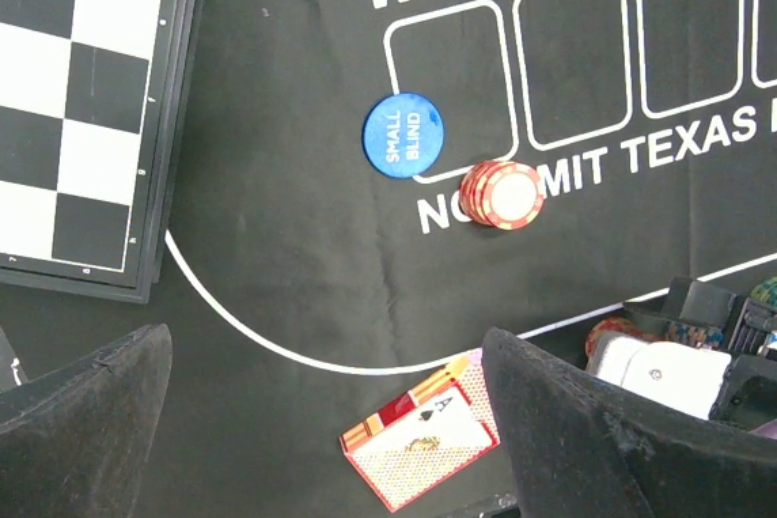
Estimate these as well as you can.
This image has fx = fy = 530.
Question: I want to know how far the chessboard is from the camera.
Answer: I'd estimate 25 cm.

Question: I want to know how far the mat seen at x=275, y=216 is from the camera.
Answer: I'd estimate 32 cm.

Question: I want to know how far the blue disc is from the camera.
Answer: I'd estimate 31 cm.

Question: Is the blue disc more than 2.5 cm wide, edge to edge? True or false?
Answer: True.

